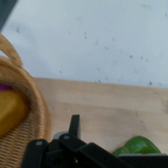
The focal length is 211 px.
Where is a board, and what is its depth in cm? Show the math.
Position in the image: (115, 105)
Edge pixels: (113, 149), (118, 85)
Size in pixels = sqrt((118 - 113)^2 + (149 - 85)^2) = 64 px
Physical size: about 11.2 cm
Depth = focal length * physical size / size in pixels = 211 * 11.2 / 64 = 36.9 cm
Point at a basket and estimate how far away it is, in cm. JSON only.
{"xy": [41, 115], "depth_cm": 31.4}
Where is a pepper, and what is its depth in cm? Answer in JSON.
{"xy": [137, 146], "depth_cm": 26.3}
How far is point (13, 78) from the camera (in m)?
0.379
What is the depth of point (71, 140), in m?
0.124
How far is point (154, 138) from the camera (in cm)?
33.9
